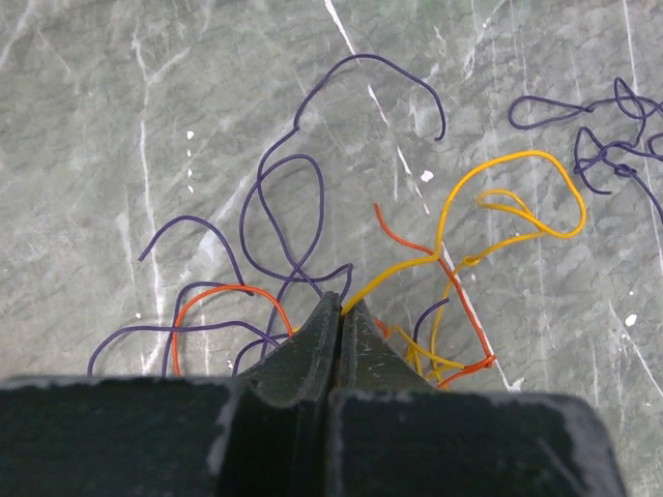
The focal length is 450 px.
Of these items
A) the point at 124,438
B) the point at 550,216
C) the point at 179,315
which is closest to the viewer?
the point at 124,438

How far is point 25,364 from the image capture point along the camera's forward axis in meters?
0.215

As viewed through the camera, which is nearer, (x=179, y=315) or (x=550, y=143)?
(x=179, y=315)

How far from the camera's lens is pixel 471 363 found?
23.0 cm

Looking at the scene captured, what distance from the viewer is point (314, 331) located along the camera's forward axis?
107 mm

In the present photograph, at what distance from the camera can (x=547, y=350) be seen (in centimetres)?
23.4

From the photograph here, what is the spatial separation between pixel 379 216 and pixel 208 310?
9.9 cm

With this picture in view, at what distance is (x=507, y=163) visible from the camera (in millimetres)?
250

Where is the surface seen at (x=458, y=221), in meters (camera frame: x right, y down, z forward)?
(0.070, -0.015, 0.242)

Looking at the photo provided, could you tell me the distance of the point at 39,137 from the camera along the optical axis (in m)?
0.233

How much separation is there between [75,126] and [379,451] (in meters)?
0.255

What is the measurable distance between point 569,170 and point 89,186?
261 mm

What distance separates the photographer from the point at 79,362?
21.7 centimetres

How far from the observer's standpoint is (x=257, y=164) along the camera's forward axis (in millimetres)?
239

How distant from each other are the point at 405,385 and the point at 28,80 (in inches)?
10.10

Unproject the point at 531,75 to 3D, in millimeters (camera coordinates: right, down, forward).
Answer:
(121, -105, 261)

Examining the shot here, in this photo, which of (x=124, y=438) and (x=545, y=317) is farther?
(x=545, y=317)
